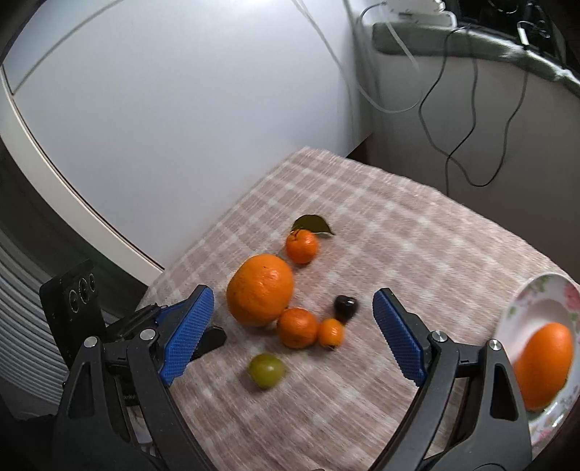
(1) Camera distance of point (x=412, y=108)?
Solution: 40.9 centimeters, roughly.
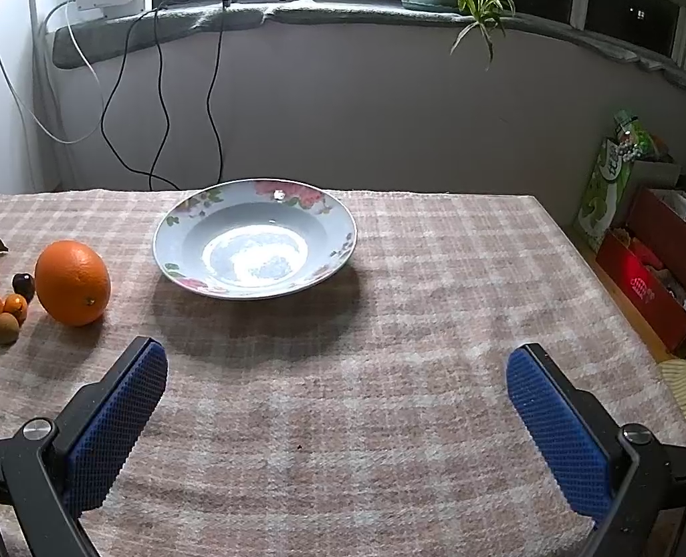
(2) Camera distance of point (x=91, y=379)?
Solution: 24.8 centimeters, roughly.
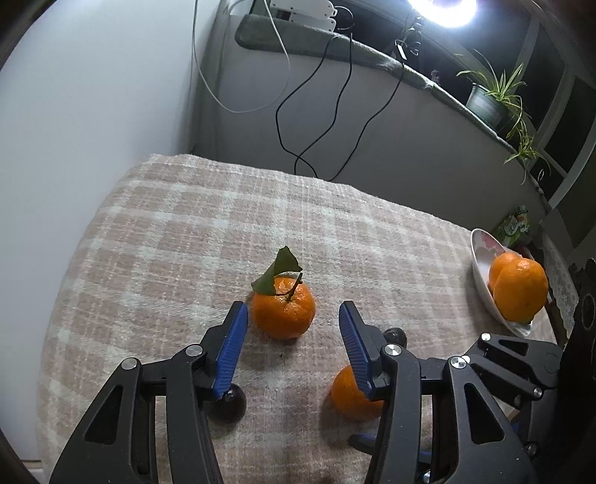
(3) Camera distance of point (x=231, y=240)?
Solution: 17.2 centimeters, roughly.
